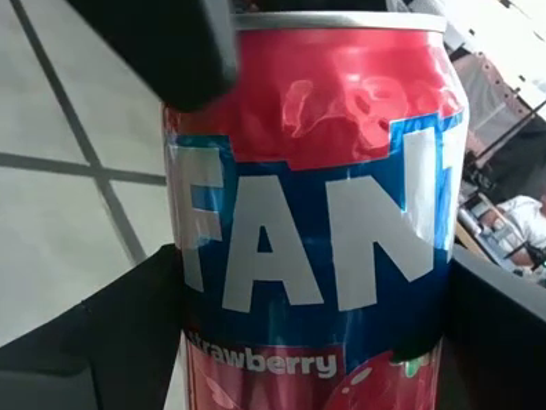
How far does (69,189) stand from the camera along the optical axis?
176.1 cm

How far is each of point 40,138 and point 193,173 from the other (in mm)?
2020

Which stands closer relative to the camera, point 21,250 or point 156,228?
point 21,250

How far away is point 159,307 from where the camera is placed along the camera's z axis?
82 millimetres

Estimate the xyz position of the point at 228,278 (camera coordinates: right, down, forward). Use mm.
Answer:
(-8, 13, 83)

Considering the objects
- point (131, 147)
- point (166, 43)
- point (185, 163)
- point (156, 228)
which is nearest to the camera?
point (166, 43)

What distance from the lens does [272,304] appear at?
0.266 ft

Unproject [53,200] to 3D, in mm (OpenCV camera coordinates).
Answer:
(-814, -16, 1665)

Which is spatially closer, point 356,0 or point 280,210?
point 280,210

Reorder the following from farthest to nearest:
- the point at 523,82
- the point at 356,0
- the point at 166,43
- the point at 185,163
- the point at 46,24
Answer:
the point at 523,82, the point at 46,24, the point at 356,0, the point at 185,163, the point at 166,43

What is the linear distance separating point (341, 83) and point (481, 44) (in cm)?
477.6

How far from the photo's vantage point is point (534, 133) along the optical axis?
12.270 feet

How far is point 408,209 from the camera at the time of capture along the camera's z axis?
80 mm

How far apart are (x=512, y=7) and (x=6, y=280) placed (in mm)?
4490

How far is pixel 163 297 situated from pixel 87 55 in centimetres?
285.4

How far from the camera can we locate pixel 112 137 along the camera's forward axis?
2.196 meters

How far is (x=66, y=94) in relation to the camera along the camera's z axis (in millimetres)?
2179

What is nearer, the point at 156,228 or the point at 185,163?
the point at 185,163

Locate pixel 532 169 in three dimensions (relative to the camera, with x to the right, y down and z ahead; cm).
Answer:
(216.6, -29.9, 369.4)

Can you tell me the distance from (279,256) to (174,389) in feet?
5.083

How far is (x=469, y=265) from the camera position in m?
0.091

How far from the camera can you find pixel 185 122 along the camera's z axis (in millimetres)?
80

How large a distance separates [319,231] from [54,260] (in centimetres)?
159.5
